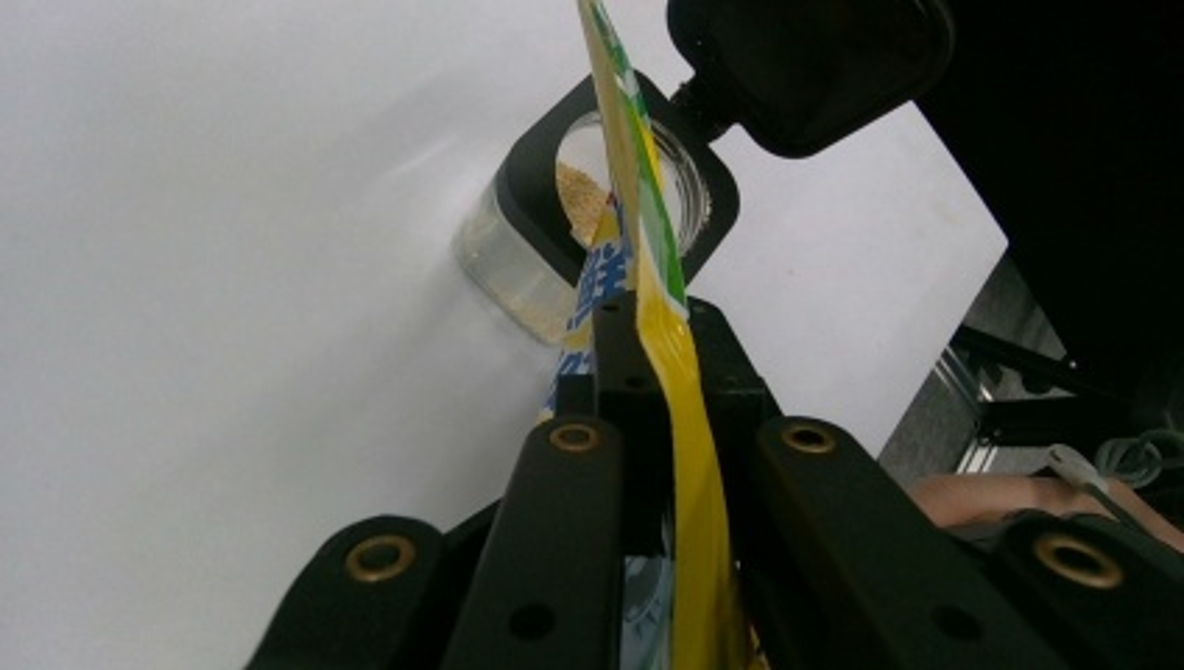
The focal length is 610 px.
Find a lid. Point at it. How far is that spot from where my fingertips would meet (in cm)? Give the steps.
Where the fingertips would meet: at (646, 369), depth ≈ 11.2 cm
Lid: at (808, 65), depth ≈ 18.8 cm
Forward = object depth − fingertip depth = 18.8 − 11.2 = 7.6 cm
Right of the fingertips ≈ 5.8 cm
Down from the fingertips ≈ -9.1 cm
Total distance = √(forward² + right² + down²) = √(7.6² + 5.8² + (-9.1)²) = 13.2 cm
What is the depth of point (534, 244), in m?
0.200
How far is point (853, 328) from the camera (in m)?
0.351
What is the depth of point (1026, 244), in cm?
123.8
